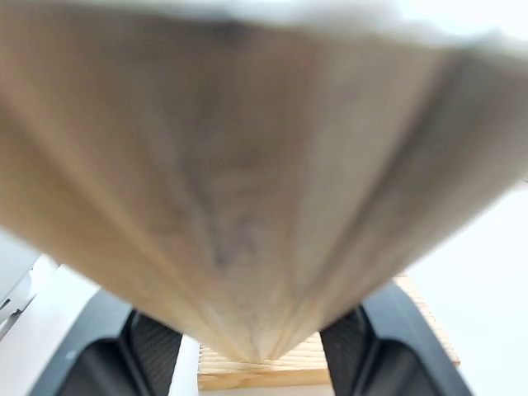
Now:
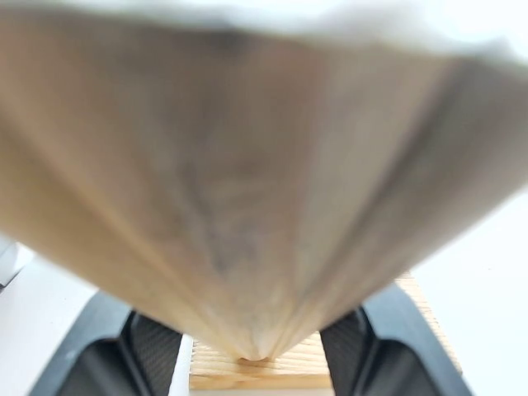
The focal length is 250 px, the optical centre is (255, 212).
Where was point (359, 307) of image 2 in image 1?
on the gripper
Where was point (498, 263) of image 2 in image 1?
[477, 249]
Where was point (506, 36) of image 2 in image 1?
moved
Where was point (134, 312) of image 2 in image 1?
on the gripper
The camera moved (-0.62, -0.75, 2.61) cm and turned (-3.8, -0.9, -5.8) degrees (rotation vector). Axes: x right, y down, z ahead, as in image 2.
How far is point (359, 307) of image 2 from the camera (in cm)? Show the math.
Match in image 1: it moves with the camera, so can't triangulate
Depth by eye ≈ 6.2 cm
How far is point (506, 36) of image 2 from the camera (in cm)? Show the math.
Match in image 1: it moved, so can't triangulate
Depth by eye ≈ 4.1 cm
